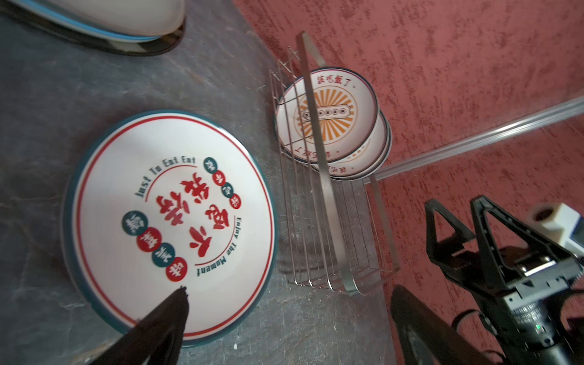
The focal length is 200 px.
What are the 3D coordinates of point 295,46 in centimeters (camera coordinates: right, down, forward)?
(1.4, -31.6, 51.3)

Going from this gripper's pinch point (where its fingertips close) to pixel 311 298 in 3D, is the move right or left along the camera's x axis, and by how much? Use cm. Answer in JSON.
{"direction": "right", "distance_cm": 3.7}

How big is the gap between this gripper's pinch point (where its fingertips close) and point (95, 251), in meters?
0.126

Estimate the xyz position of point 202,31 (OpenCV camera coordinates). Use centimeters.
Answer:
(-13.4, -21.6, 31.6)

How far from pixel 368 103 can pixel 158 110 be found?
30.3cm

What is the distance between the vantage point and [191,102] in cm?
25.7

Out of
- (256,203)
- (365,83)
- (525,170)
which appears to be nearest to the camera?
(256,203)

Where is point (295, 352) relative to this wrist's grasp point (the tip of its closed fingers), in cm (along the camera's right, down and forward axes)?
(0.8, 16.7, 18.6)

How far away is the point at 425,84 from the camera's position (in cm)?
58.4

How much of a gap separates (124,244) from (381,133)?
423mm

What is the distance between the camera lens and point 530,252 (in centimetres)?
20.0

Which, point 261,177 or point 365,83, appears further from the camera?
point 365,83

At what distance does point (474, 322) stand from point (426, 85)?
651mm

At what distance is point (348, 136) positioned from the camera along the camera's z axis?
343mm

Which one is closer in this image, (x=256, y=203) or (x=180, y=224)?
(x=180, y=224)

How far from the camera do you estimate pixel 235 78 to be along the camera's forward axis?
1.144 feet

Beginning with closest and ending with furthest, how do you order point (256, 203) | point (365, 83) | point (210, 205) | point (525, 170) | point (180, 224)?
1. point (180, 224)
2. point (210, 205)
3. point (256, 203)
4. point (365, 83)
5. point (525, 170)

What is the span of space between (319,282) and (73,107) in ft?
1.268

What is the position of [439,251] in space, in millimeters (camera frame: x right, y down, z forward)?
(221, 96, 303)

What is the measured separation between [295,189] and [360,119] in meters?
0.168

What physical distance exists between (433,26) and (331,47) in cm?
23.1

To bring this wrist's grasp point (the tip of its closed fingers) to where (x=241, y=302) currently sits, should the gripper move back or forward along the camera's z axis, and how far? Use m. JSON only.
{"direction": "forward", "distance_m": 0.106}

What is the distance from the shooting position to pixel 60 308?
127 millimetres

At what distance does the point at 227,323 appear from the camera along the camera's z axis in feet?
0.588

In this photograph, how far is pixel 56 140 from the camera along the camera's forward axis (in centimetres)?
14.7

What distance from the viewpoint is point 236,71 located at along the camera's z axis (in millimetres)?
359

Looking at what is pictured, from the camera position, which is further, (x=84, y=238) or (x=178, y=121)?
(x=178, y=121)
